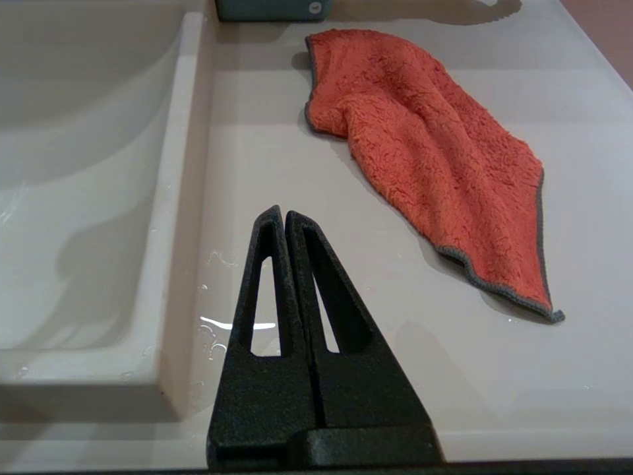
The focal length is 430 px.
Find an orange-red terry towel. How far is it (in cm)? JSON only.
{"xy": [453, 170], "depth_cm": 29.5}
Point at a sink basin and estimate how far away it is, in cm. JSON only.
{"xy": [13, 294], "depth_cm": 31.0}
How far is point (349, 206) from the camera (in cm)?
29.6
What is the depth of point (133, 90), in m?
0.379
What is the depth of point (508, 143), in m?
0.310
